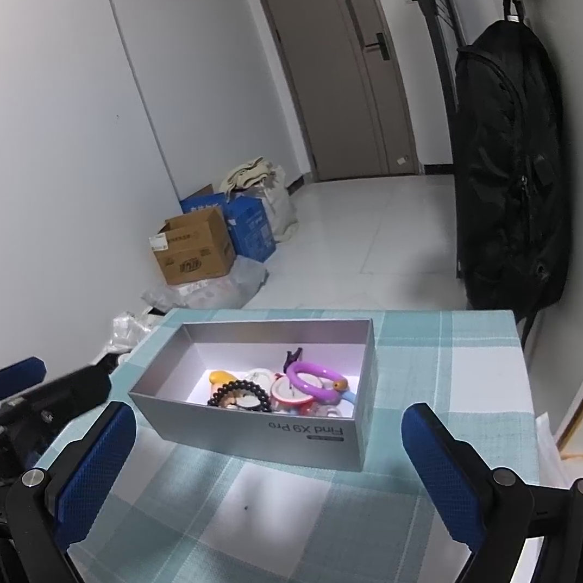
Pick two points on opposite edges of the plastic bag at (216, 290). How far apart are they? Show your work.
True span ≈ 43.8 cm
Opposite edges: (162, 310), (267, 272)
Span in the image = sqrt((267 - 162)^2 + (310 - 272)^2) = 112 px
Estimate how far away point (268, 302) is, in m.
1.246
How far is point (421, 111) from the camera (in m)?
1.832
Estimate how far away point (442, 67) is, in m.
0.634
